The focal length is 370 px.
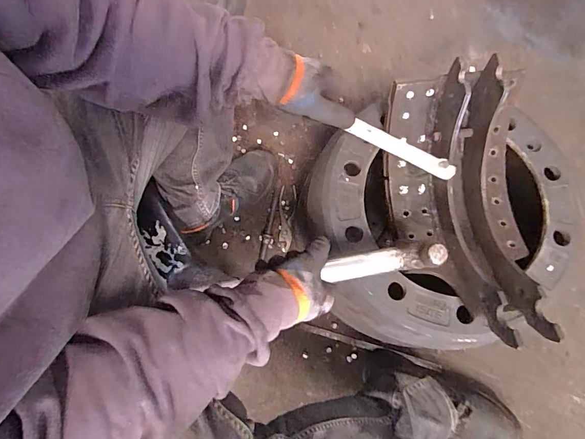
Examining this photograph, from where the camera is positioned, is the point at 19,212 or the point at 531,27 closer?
the point at 19,212

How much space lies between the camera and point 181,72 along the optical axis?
1.330ft

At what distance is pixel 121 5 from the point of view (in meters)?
0.344

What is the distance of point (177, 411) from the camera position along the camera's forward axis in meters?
0.360

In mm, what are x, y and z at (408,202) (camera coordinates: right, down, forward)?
(188, -28, 604)

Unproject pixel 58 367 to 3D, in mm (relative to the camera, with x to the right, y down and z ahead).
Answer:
(-213, 135, 339)

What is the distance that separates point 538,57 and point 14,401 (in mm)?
1165

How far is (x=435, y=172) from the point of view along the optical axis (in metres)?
0.508

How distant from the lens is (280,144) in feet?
2.804

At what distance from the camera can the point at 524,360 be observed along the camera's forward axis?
786 millimetres

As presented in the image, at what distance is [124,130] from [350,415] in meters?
0.478

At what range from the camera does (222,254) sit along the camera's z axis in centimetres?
79.7

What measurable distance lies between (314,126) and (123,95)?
514mm

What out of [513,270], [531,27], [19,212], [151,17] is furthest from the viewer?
[531,27]

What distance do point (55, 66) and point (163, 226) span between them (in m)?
0.306

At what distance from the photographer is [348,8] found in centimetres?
95.8

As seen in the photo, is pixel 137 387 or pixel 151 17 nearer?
pixel 137 387

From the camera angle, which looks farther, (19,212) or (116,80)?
(116,80)

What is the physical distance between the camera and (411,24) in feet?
3.125

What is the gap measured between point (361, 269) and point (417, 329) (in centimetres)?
14.7

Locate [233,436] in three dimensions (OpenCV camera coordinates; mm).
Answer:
(-61, 224, 387)

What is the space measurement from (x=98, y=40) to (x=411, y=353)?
2.467 ft

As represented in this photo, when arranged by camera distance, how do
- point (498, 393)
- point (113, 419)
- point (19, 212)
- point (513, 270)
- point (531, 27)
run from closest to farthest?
point (19, 212), point (113, 419), point (513, 270), point (498, 393), point (531, 27)
